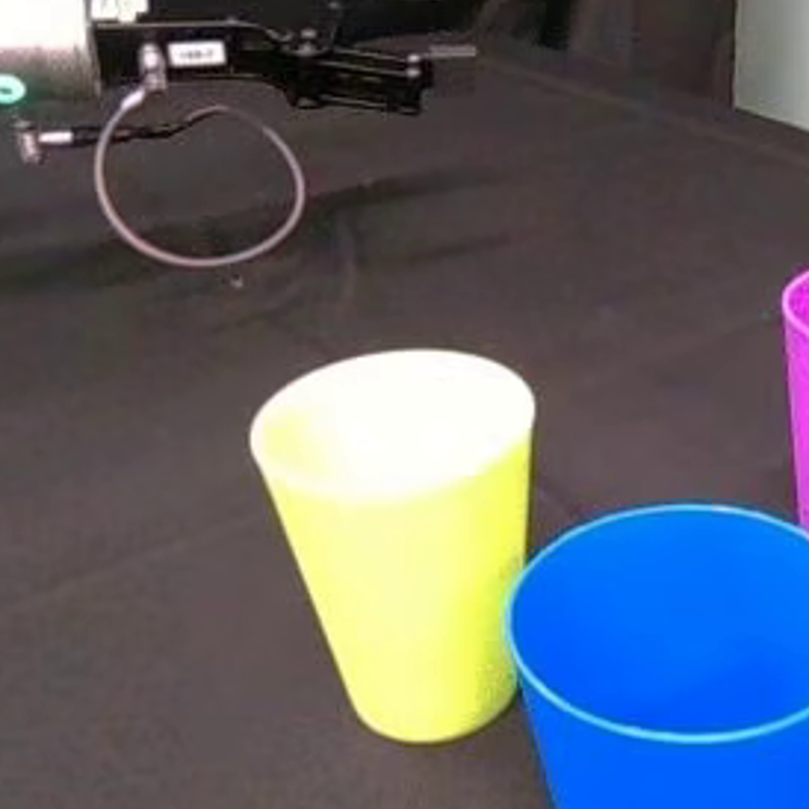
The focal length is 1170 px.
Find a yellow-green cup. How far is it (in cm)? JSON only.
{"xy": [388, 453], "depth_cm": 29.3}
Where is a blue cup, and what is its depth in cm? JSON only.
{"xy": [692, 639], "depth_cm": 24.1}
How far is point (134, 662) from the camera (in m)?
0.321
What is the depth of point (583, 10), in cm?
98.0
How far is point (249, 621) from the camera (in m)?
0.334
